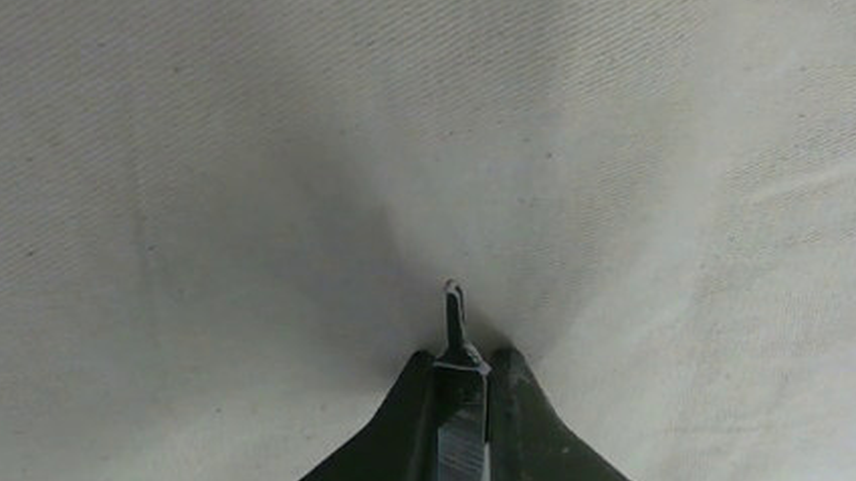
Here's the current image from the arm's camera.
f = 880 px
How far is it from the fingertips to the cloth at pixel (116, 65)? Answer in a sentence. The straight-line distance between the gripper tips and the cloth is 7.7 cm.
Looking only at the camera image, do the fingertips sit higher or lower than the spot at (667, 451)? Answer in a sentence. In the camera image, the fingertips appear higher than the spot at (667, 451).
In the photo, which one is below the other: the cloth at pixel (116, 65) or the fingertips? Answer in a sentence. In the photo, the fingertips are below the cloth at pixel (116, 65).
